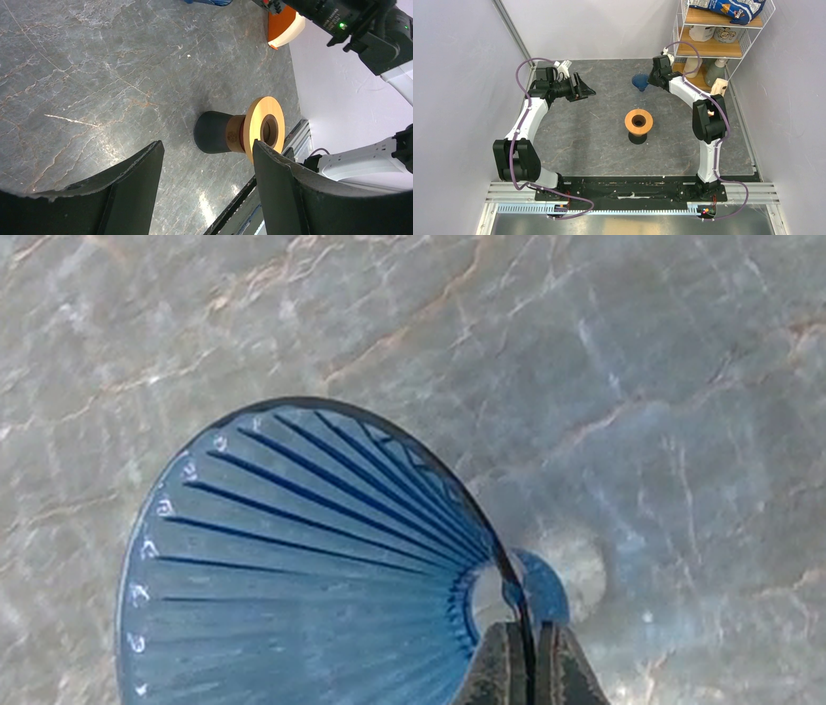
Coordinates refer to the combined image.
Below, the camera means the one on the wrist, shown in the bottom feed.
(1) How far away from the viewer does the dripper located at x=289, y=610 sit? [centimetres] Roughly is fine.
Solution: 18 centimetres.
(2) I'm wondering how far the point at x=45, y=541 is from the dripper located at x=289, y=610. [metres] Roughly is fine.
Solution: About 0.18 metres apart.
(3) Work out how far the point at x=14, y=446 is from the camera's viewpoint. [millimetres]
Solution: The depth is 336 millimetres.
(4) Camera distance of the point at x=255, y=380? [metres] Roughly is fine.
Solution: Looks like 0.29 metres.
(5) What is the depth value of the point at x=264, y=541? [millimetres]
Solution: Maybe 182 millimetres.
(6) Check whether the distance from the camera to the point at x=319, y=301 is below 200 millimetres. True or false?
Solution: false
